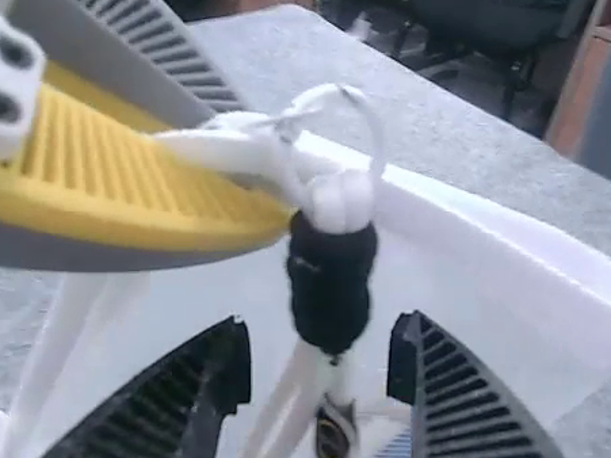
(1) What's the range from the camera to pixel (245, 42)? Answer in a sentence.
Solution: The distance from the camera to pixel (245, 42) is 0.710m.
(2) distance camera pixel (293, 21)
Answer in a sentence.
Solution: The camera sees pixel (293, 21) at a depth of 0.763m.
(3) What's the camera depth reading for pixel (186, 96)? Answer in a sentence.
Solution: The scene depth at pixel (186, 96) is 0.136m.
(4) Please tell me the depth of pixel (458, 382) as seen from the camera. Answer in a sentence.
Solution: In this image, the depth of pixel (458, 382) is roughly 0.105m.
